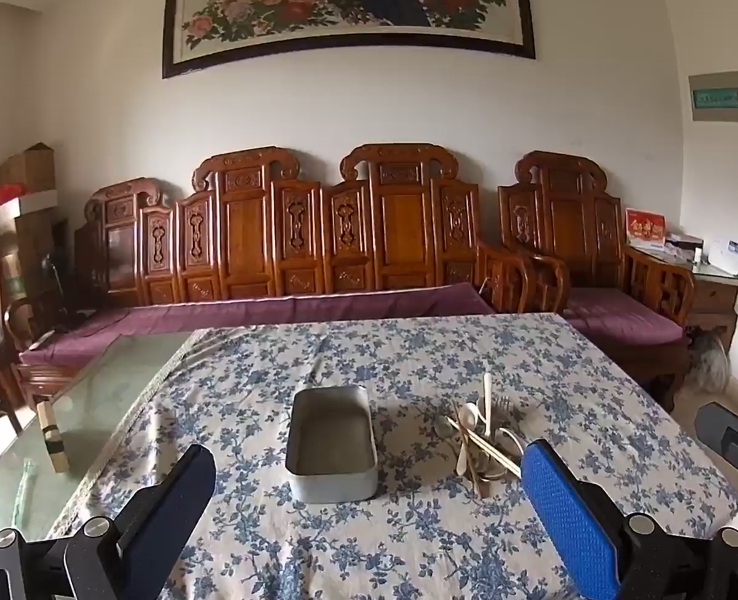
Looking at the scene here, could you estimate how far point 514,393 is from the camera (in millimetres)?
677

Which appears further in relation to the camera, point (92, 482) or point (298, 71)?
point (298, 71)

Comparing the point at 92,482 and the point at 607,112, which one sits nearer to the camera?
the point at 92,482

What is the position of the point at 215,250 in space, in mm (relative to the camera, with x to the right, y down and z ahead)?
(-715, -243, 1660)

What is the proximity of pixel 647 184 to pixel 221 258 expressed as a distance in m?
2.29

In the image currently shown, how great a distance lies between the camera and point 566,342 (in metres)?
0.87

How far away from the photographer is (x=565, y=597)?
289 millimetres

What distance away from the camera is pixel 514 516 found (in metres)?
0.40

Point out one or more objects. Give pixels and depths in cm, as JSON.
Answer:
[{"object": "carved wooden sofa", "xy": [308, 241], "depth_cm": 165.9}, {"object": "empty grey metal tin", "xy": [332, 447], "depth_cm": 55.7}, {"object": "small wooden block", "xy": [55, 438], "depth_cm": 45.0}, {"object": "blue-flowered tablecloth", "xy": [369, 549], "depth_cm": 37.6}, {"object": "table", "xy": [80, 413], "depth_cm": 62.4}]

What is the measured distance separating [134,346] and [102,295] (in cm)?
104.7

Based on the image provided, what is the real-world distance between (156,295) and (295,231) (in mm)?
774

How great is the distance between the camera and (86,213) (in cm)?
161.7

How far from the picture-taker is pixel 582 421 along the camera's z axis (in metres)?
0.57

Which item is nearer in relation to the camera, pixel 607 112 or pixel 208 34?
pixel 208 34

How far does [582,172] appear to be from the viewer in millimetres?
1610

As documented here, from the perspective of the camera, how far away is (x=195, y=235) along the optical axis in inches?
65.10

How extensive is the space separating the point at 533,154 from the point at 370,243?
2.954 ft

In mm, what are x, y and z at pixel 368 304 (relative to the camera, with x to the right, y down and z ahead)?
(-2, 16, 1487)
